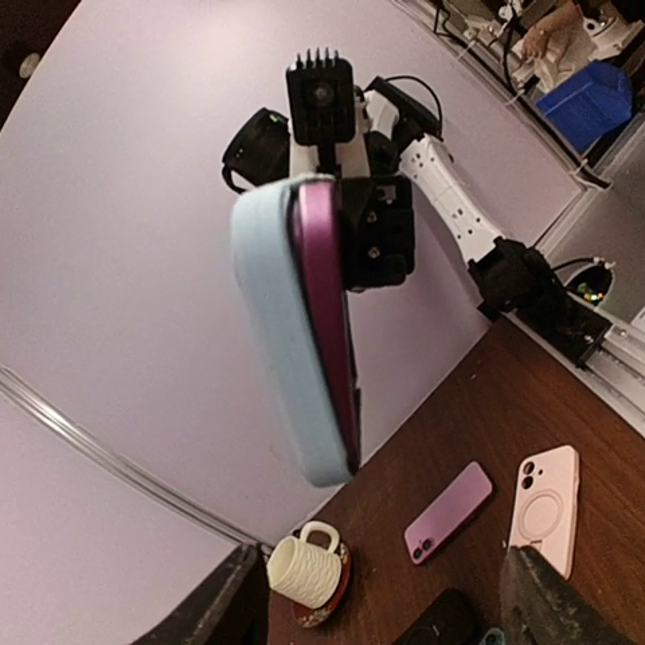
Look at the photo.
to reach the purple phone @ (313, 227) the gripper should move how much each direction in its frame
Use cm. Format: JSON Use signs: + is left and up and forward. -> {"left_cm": 1.5, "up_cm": 7.0, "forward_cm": 2.5}
